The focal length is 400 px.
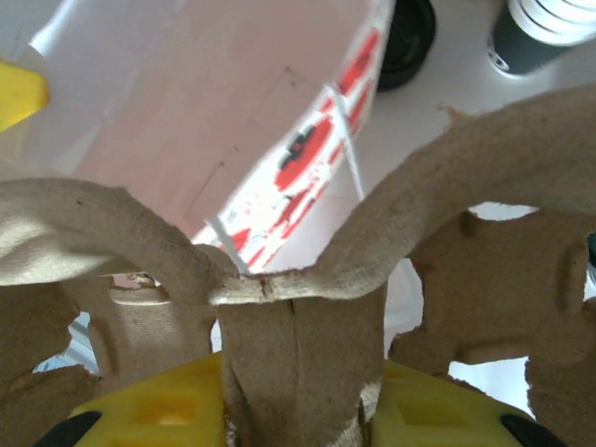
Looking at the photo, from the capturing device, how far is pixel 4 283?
7.5 centimetres

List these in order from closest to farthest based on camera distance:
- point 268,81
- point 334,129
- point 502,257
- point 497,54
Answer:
1. point 502,257
2. point 334,129
3. point 497,54
4. point 268,81

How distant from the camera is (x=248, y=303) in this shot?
65mm

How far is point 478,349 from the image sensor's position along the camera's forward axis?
0.321 ft

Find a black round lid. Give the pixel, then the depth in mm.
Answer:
(410,29), 378 mm

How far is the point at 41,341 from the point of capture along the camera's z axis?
10.4 cm

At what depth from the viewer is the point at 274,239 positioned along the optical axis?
0.36 meters

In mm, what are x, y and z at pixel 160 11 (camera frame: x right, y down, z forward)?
(-80, -124, 230)

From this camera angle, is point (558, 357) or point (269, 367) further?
point (558, 357)

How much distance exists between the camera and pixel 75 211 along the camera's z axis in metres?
0.06

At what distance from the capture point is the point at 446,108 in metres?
0.41

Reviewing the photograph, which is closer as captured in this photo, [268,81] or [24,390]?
[24,390]

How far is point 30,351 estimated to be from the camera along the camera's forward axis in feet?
0.33

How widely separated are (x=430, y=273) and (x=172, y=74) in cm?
24.9

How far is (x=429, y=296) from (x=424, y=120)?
36.1cm

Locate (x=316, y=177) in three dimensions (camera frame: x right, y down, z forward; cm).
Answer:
(1.4, -3.6, 31.7)

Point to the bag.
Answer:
(207,99)

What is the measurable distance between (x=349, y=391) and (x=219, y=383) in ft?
0.08

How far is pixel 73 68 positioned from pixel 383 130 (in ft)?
0.99
